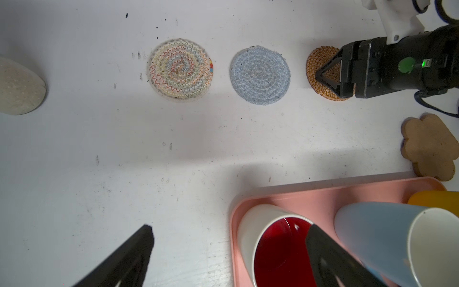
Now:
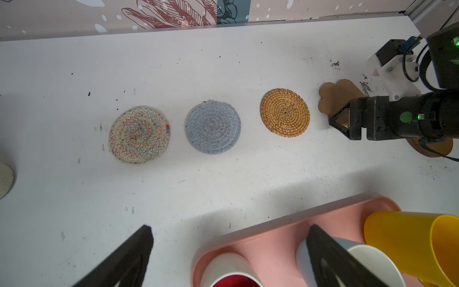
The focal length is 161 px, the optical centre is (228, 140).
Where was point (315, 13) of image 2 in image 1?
out of view
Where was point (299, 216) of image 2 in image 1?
[341, 182]
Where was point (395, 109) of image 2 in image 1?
moved
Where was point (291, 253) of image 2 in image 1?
[330, 216]
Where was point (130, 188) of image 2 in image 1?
[169, 123]
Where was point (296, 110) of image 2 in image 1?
hidden
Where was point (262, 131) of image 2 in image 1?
[309, 90]
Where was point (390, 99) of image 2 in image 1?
moved
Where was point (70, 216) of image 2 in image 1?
[105, 141]
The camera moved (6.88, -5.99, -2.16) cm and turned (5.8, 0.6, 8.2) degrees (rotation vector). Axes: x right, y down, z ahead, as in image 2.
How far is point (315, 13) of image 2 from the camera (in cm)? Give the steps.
In image 1: out of view, so can't triangulate
Depth ≈ 47.6 cm
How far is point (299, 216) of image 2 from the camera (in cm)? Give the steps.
In image 1: (341, 182)
Lens distortion: small, but non-square pixels can throw off triangulation
Depth ≈ 28.4 cm
